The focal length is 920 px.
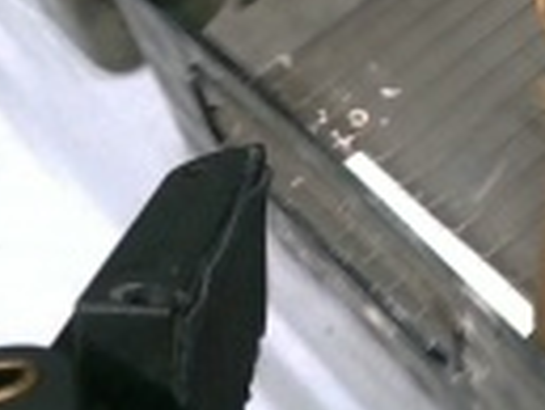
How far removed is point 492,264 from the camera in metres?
0.226

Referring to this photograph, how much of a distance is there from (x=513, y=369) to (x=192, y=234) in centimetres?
8.2

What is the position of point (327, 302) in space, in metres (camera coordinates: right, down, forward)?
(0.014, 0.024, 0.231)

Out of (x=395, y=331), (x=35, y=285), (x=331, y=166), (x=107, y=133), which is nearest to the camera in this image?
(x=331, y=166)

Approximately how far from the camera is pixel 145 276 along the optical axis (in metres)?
0.076

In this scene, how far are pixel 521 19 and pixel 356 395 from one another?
4.88 inches

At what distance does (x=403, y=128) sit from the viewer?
0.254 m

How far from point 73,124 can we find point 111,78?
0.062 feet

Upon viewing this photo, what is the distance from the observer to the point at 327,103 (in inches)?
10.39

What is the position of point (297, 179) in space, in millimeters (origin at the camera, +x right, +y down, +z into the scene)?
(6, -5, 192)

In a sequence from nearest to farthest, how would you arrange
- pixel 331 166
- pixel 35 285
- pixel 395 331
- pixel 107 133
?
pixel 331 166, pixel 395 331, pixel 35 285, pixel 107 133

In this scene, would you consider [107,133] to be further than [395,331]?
Yes

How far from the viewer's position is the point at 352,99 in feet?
0.864

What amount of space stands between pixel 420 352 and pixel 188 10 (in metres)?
0.108

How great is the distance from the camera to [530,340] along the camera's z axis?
0.445 ft

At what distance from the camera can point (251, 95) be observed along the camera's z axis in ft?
0.573

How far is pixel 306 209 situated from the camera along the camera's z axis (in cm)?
20.4

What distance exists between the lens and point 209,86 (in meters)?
0.201

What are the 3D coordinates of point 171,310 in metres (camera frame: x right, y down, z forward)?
(-0.007, 0.008, 0.071)

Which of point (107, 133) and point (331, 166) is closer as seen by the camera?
point (331, 166)

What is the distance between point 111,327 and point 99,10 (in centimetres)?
20.8

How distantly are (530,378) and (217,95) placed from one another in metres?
0.092
